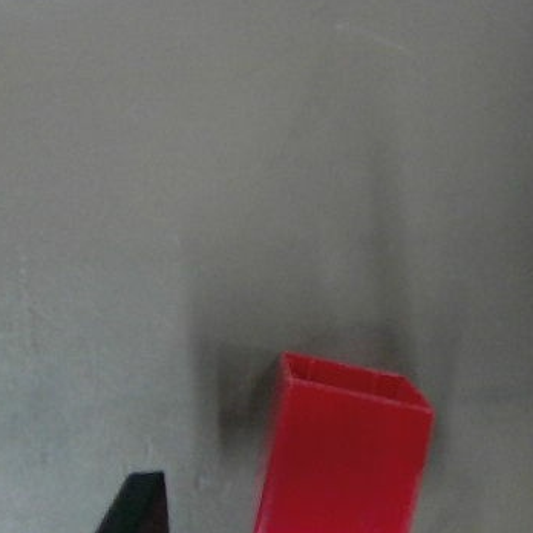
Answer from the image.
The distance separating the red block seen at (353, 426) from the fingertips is 0.028 m.
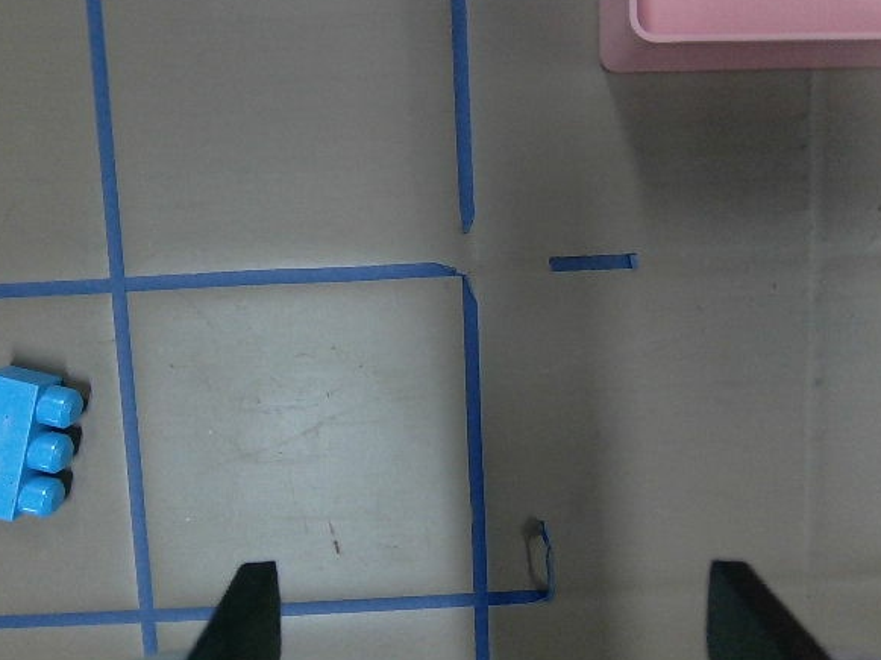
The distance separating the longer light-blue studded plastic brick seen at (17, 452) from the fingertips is 0.425 m.
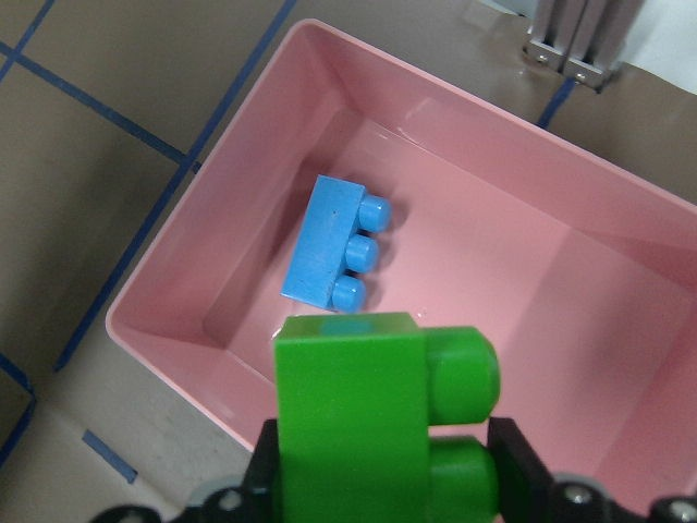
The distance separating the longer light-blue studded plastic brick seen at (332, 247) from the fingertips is 0.221 m.
